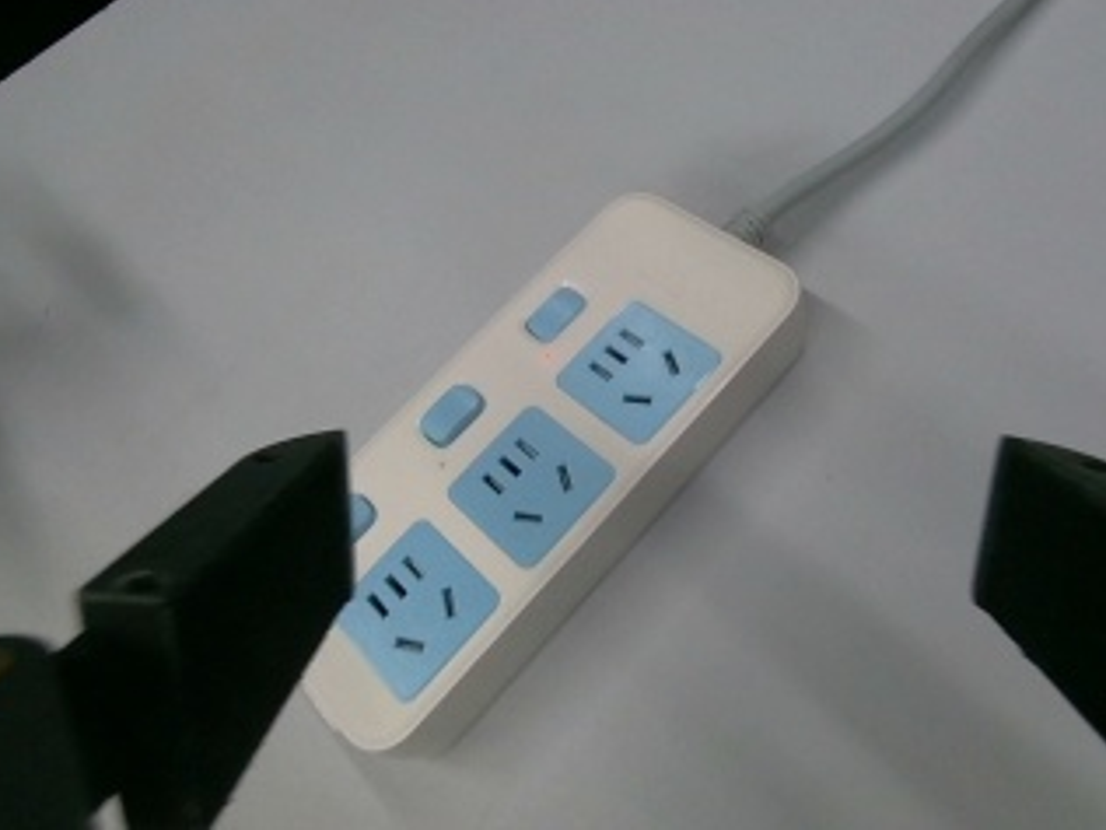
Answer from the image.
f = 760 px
Query: Is the white power strip too wide for the fingers, given they open to 4.1 cm?
Result: yep
Query: Using the wrist camera's axes, express the position of the white power strip at (530, 464) relative to the small blue switch at (456, 407) as left/right, up/down and forward/back distances. Use cm.
Result: right: 2.1 cm / down: 1.5 cm / back: 1.1 cm
